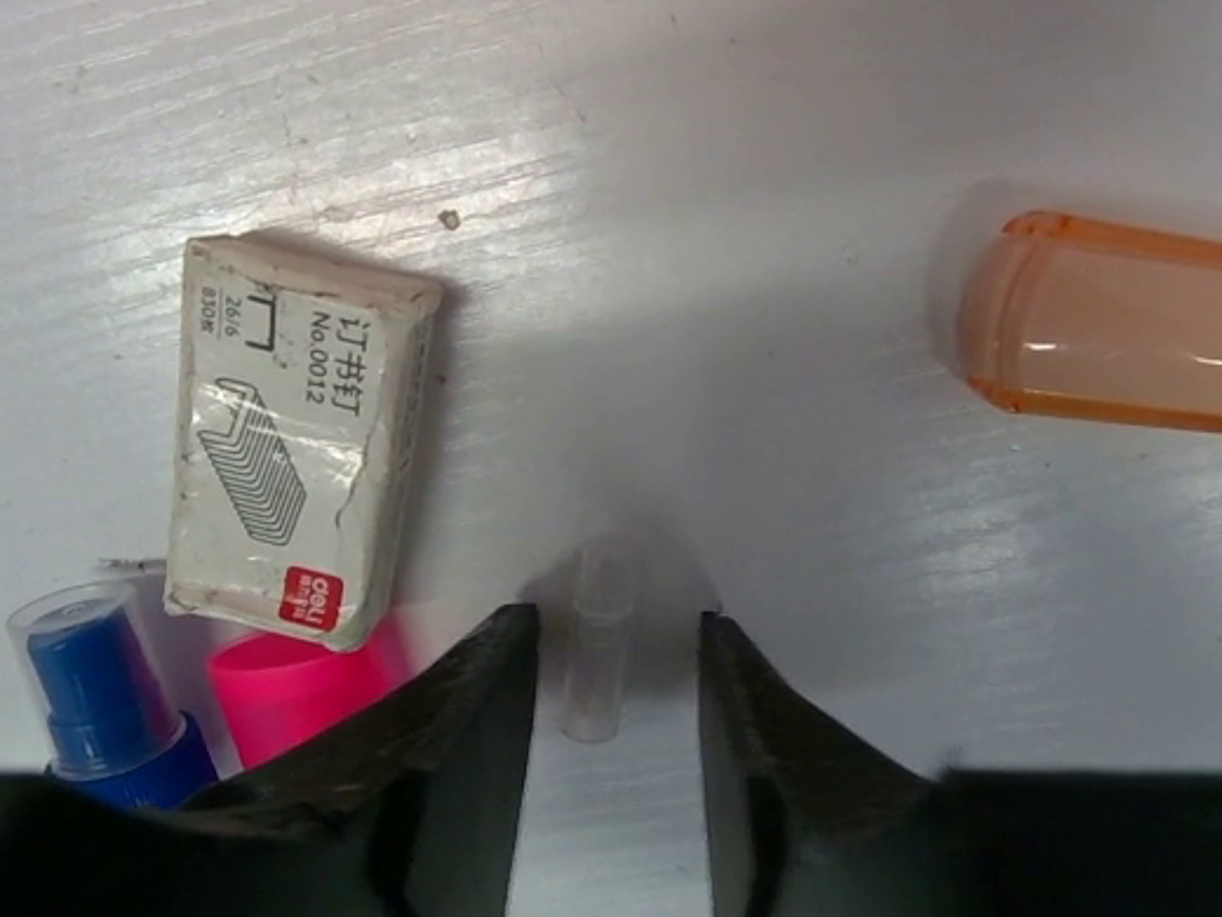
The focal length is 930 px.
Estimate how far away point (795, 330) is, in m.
0.13
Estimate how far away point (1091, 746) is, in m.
0.16
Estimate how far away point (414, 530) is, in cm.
14.5
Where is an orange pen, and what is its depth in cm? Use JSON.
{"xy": [1105, 320], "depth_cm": 12.1}
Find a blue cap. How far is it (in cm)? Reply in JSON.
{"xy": [123, 744], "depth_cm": 13.4}
